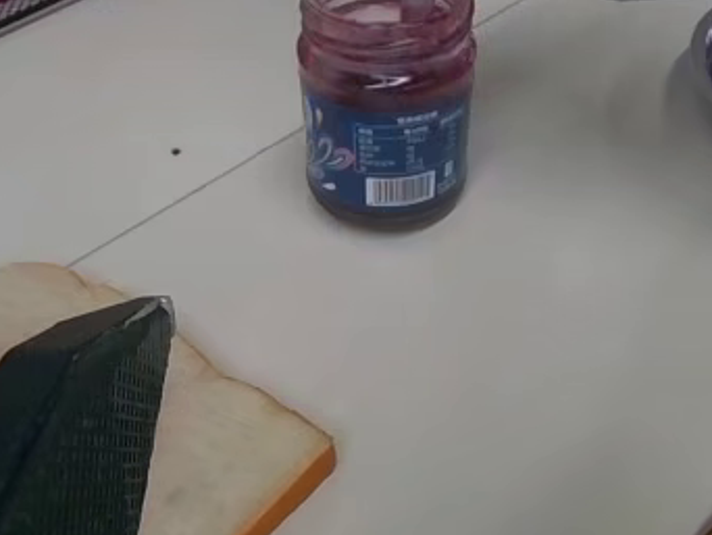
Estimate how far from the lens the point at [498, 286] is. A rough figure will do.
Approx. 273mm

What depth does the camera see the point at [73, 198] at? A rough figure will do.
Approx. 316mm

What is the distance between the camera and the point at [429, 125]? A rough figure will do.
Approx. 259mm

